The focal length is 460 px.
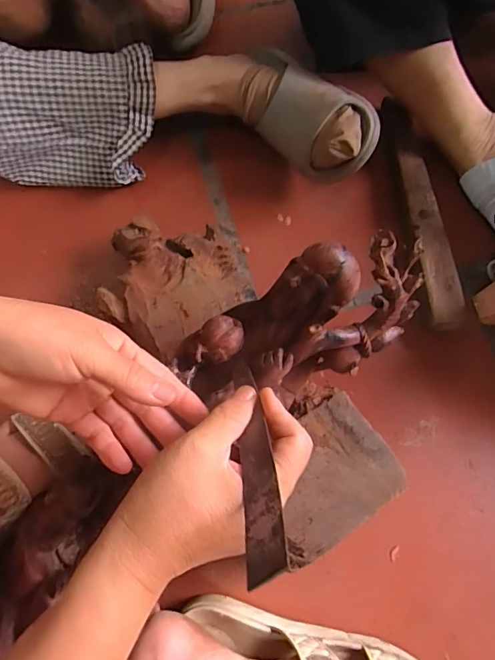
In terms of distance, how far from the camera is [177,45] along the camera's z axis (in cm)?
65.6

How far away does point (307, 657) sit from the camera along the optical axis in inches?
13.75

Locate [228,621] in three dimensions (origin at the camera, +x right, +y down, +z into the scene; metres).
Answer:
(-0.016, 0.248, 0.389)

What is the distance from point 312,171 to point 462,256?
0.697 ft

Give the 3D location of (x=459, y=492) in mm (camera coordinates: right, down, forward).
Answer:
(213, 163, 459)

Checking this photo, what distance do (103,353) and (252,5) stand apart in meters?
0.696

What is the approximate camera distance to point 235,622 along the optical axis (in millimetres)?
389

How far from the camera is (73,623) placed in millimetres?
213

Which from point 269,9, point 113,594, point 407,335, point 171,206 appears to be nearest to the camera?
point 113,594

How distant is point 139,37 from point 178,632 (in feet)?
2.060

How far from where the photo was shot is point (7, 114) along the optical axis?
0.511 metres

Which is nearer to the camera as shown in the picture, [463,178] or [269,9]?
[463,178]

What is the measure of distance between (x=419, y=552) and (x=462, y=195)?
0.419 m

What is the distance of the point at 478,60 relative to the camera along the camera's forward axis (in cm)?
65.7

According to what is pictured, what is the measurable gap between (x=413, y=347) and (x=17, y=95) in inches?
20.67

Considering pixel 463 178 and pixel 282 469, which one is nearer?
pixel 282 469

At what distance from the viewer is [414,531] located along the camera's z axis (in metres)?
0.448

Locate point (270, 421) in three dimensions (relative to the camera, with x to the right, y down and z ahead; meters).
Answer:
(0.013, 0.053, 0.267)

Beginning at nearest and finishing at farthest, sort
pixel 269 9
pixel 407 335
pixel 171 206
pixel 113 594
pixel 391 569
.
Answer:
1. pixel 113 594
2. pixel 391 569
3. pixel 407 335
4. pixel 171 206
5. pixel 269 9

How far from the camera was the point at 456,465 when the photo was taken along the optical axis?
46.8 cm

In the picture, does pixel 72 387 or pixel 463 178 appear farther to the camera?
pixel 463 178

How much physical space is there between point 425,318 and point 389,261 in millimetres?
254

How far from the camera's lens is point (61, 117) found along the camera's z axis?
53.2cm
